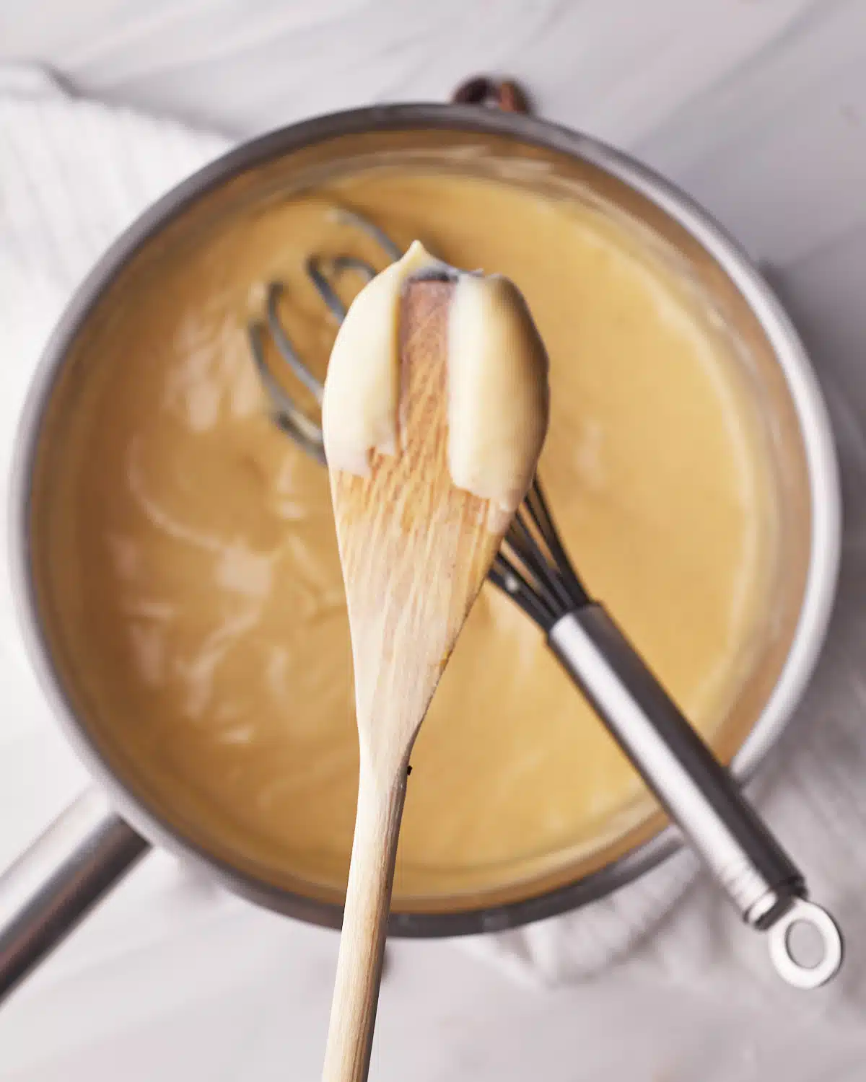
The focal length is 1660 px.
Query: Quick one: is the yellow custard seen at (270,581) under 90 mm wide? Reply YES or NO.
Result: NO.
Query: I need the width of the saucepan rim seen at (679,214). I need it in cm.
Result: My estimate is 19.0 cm.
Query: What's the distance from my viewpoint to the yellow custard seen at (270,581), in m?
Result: 0.421 m, roughly.
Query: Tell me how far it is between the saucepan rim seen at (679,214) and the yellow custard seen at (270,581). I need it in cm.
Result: It comes to 13.5 cm.
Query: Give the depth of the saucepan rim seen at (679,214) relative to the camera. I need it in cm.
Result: The depth is 38.1 cm.
